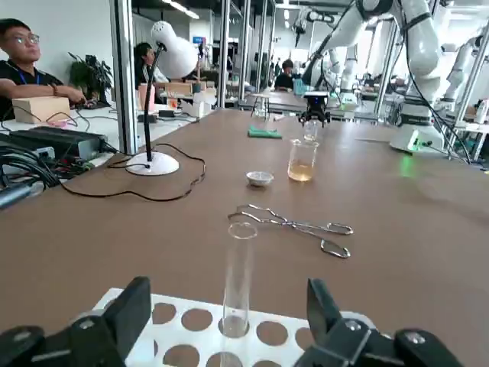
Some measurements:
Q: How far is the test tube seen at x=243, y=232 from the end effector fingertips (inches)? Round it.
A: About 5 inches
